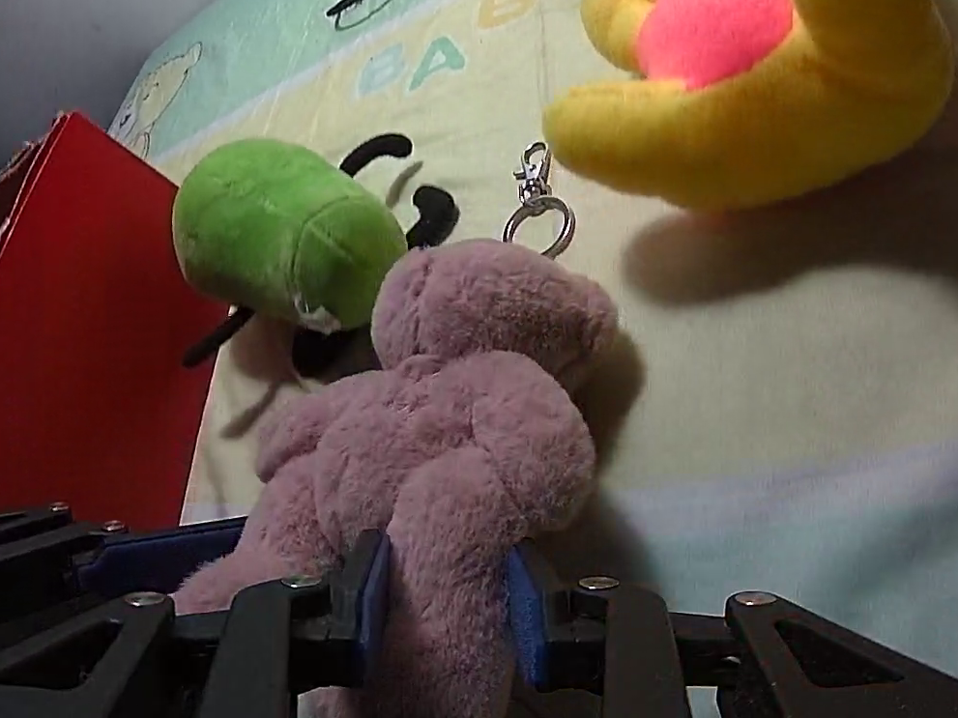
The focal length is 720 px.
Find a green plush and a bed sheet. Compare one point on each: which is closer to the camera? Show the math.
Green plush: at (276, 233), depth ≈ 25.9 cm
Bed sheet: at (920, 398), depth ≈ 15.8 cm
Compare the depths: 15.8 < 25.9
Closer to the camera: bed sheet
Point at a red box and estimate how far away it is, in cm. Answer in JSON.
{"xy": [72, 398], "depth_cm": 28.1}
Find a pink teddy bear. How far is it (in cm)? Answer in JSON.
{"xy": [464, 450], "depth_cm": 14.2}
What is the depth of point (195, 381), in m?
0.34
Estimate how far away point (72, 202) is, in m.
0.29
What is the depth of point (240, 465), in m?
0.31
